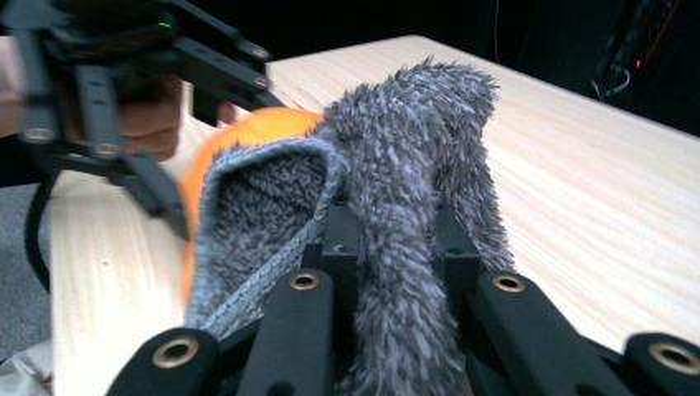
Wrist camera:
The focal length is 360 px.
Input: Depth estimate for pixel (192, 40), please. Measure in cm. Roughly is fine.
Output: 20 centimetres
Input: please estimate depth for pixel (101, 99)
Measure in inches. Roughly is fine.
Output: 6 inches
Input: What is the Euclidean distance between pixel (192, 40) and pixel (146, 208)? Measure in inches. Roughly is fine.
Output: 4 inches
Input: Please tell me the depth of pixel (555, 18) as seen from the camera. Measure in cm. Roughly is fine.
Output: 129 centimetres
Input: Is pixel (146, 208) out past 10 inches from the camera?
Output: Nope
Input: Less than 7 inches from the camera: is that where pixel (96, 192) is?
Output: Nope
